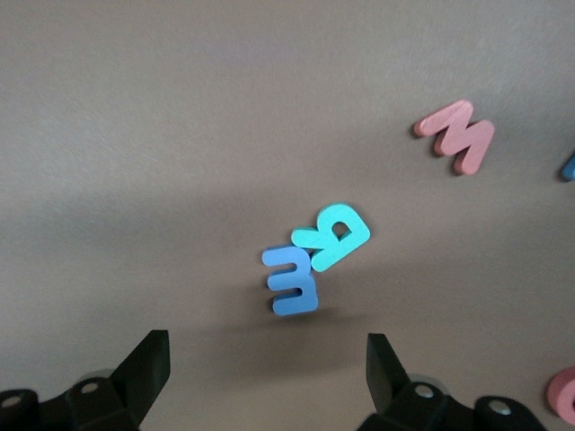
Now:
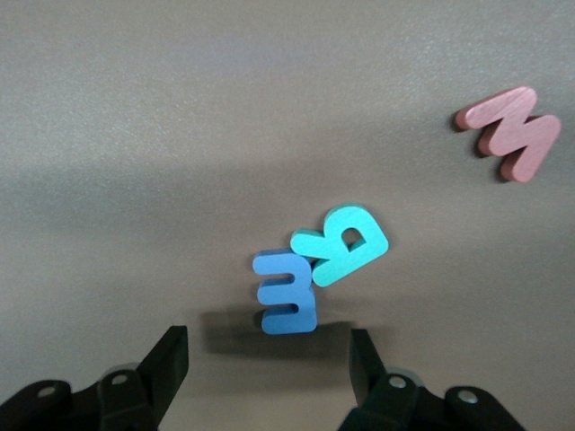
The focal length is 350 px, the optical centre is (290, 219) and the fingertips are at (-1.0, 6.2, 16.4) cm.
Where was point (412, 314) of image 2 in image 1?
[396, 290]
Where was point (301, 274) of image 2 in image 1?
[302, 263]
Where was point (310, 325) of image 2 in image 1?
[313, 305]
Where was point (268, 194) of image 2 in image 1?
[270, 200]
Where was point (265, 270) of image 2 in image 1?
[273, 262]
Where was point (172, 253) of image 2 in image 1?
[194, 255]
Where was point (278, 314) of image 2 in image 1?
[285, 298]
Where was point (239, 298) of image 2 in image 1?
[253, 288]
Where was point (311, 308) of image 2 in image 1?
[312, 290]
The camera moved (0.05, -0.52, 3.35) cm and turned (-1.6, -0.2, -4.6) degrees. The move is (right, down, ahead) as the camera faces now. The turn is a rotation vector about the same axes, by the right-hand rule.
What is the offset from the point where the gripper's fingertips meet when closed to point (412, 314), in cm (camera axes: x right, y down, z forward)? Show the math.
Match in image 1: (396, 290)
Lens distortion: small
Corrected for the turn = (396, 290) rotated by (1.6, 0.2, 4.6) degrees = (391, 288)
Disparity in y = 288 − 314 = -26 px
Pixels from centre = 288 − 219 = 69 px
Depth = (focal length × move down − pixels from centre × move ahead) ÷ disparity = (350 × (-0.52) − 69 × 3.35) ÷ (-26) = (-182 − 231.15) ÷ (-26) = -413.15 ÷ (-26) = 15.9 cm
Right of the camera = (x − centre x) × depth ÷ focal length = (412 − 290) × 15.9 ÷ 350 = 5.5 cm
Down from the camera = (y − centre y) × depth ÷ focal length = (314 − 219) × 15.9 ÷ 350 = 4.3 cm
Offset = (right, down, depth) − fingertips = (5.5, 4.3, 15.9) − (-1.0, 6.2, 16.4) = (6.5, -1.9, -0.5) cm
Between the fingers? no
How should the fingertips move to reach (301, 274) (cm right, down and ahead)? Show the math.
Match in image 1: (302, 263)
Lens distortion: small
Corrected for the turn = (302, 263) rotated by (1.6, 0.2, 4.6) degrees = (300, 254)
Disparity in y = 254 − 274 = -20 px
Pixels from centre = 254 − 219 = 35 px
Depth = (focal length × move down − pixels from centre × move ahead) ÷ disparity = (350 × (-0.52) − 35 × 3.35) ÷ (-20) = (-182 − 117.25) ÷ (-20) = -299.25 ÷ (-20) = 15.0 cm
Right of the camera = (x − centre x) × depth ÷ focal length = (301 − 290) × 15.0 ÷ 350 = 0.5 cm
Down from the camera = (y − centre y) × depth ÷ focal length = (274 − 219) × 15.0 ÷ 350 = 2.4 cm
Offset = (right, down, depth) − fingertips = (0.5, 2.4, 15.0) − (-1.0, 6.2, 16.4) = (1.5, -3.8, -1.4) cm
Between the fingers? no
